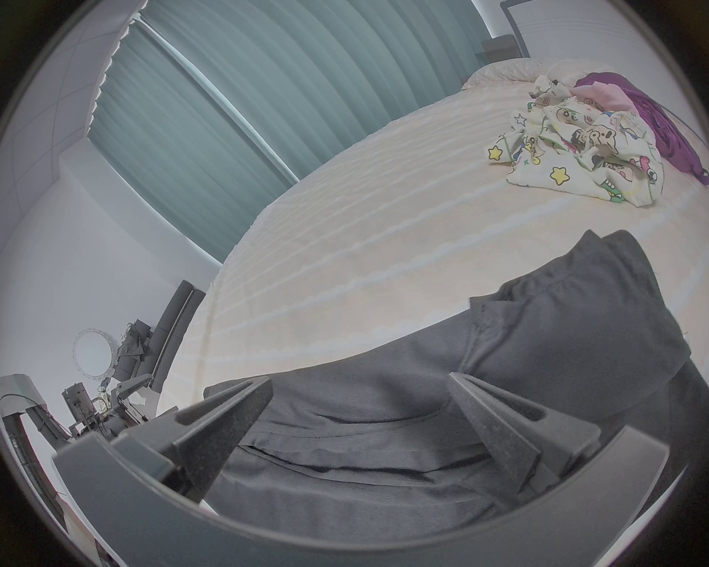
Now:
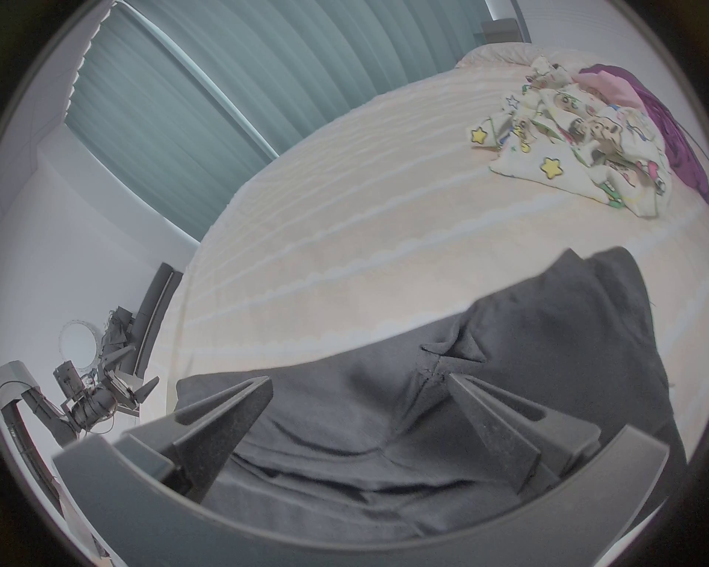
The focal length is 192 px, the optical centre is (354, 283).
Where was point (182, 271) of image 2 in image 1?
[205, 288]
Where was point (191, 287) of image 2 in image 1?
[217, 300]
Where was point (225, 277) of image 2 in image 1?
[257, 289]
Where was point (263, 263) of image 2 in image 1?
[299, 273]
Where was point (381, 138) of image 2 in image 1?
[403, 160]
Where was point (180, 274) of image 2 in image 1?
[200, 292]
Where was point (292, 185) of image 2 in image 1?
[321, 205]
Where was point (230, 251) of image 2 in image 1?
[260, 266]
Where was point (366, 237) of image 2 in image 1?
[404, 244]
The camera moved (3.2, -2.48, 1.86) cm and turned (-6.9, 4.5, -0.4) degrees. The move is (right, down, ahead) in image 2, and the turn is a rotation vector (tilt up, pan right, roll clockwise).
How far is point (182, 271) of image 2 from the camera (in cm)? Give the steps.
Same point in image 1: (205, 288)
Lens distortion: too large to triangulate
Estimated depth: about 173.4 cm
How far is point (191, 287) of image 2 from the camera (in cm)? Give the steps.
Same point in image 1: (217, 300)
Lens distortion: too large to triangulate
Estimated depth: about 56.8 cm
